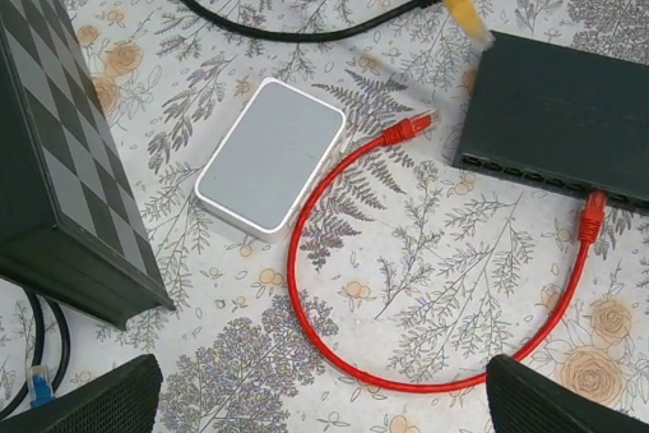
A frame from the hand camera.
Tell me which way, left or right, the TCP should go for the red plug at pixel [590, 221].
A. left B. right
B.
What is the projected distance from the fingertips to the red plug at pixel [590, 221] along the approach direction?
A. 34 inches B. 20 inches C. 7 inches D. 12 inches
C.
